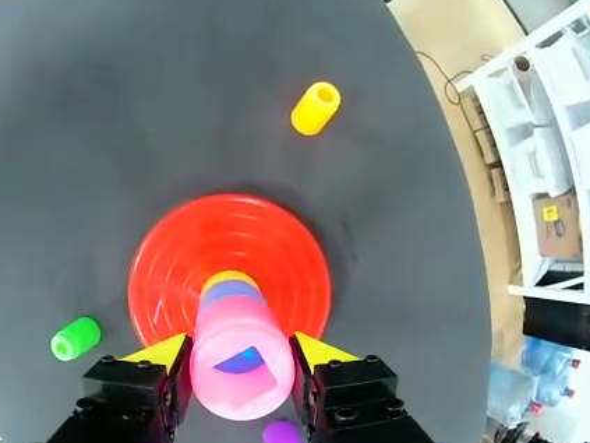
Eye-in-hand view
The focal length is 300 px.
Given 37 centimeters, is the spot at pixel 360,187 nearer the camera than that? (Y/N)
Y.

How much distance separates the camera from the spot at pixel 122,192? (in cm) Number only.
22.6

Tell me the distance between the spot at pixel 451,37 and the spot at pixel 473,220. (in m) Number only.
1.629

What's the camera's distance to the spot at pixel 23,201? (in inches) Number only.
7.8

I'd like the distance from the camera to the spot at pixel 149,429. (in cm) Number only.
5.5

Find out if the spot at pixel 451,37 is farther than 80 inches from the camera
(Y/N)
N.

